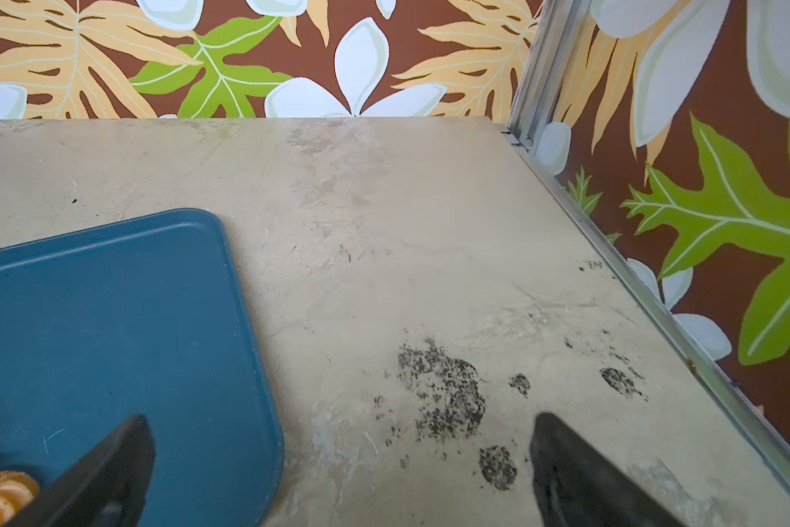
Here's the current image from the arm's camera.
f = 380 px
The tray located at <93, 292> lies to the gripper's left.
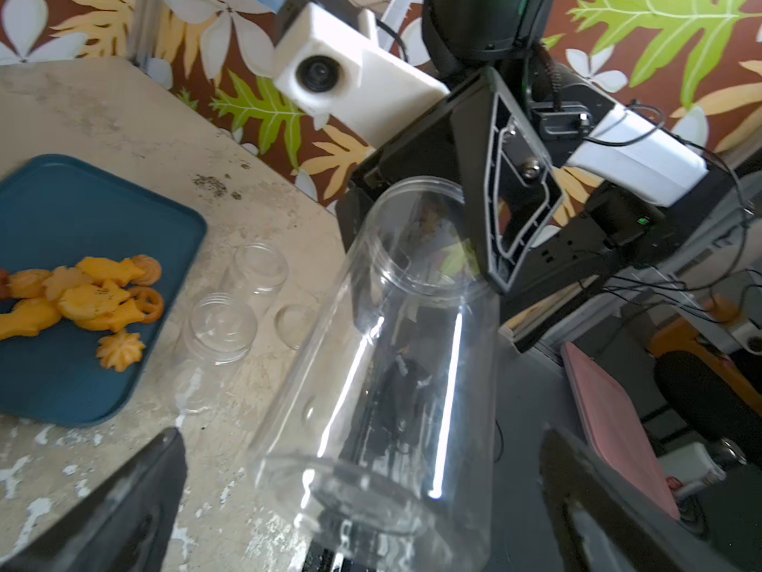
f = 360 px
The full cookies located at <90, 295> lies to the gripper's left.
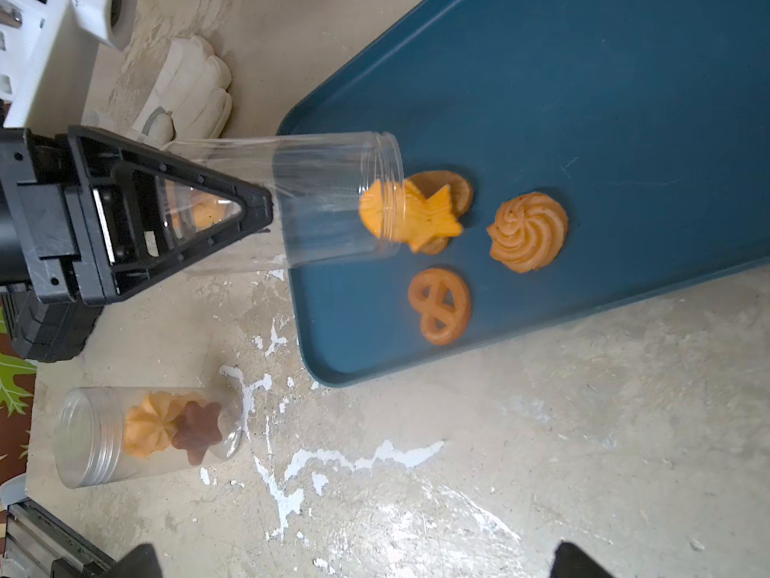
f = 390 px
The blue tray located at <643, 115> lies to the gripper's right.
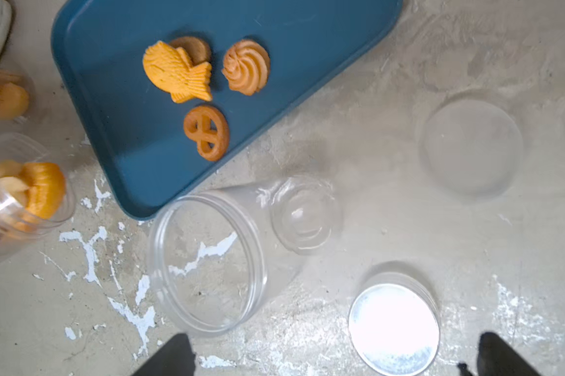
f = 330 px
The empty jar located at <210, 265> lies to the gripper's left.
